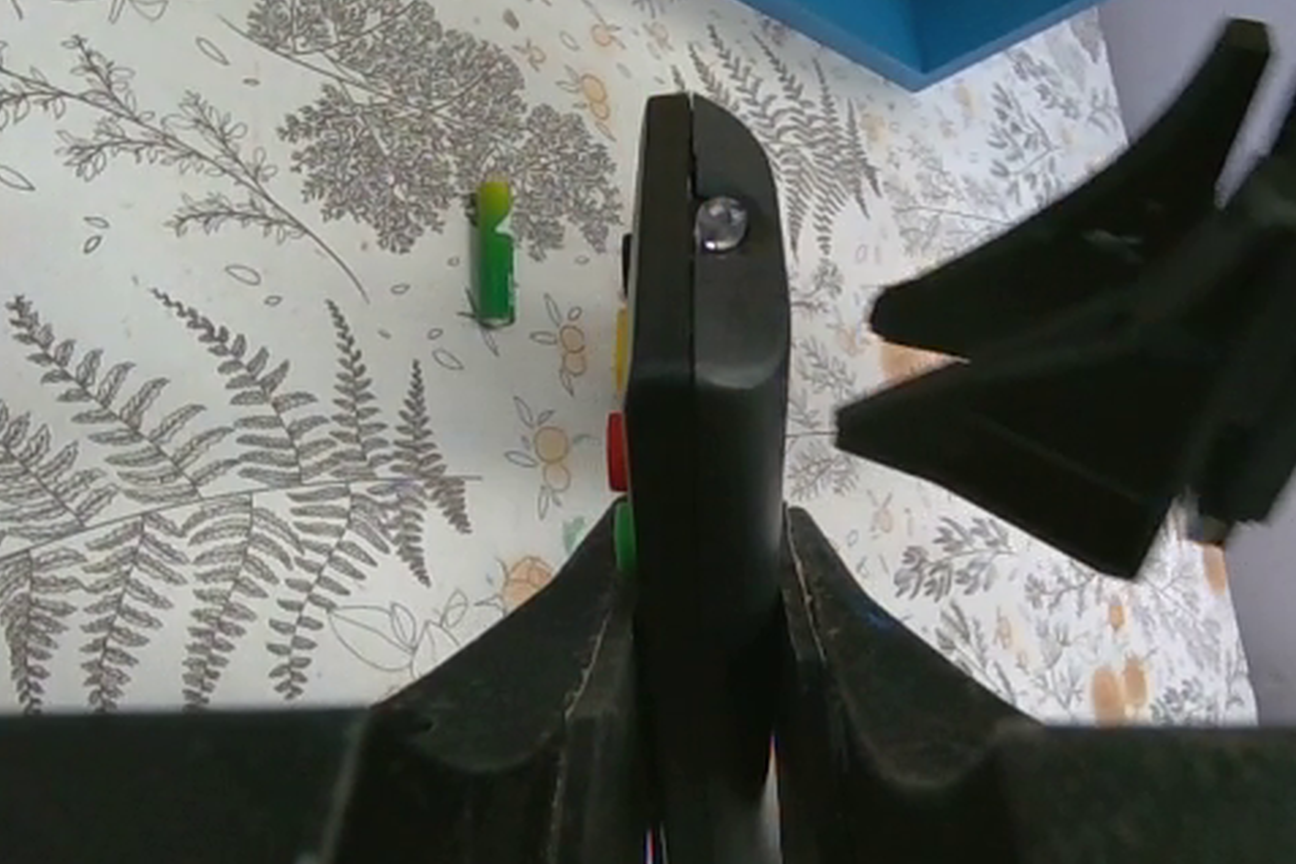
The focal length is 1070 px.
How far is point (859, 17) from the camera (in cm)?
50.0
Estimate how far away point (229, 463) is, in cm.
24.8
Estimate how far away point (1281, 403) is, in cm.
21.5
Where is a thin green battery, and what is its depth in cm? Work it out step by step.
Location: (490, 205)
Endpoints: (491, 180), (495, 324)
Size in pixels = sqrt((495 - 491)^2 + (324 - 180)^2) = 144 px
Real size ≈ 4.4 cm
Depth = focal length * real size / size in pixels = 1070 * 4.4 / 144 = 32.7 cm
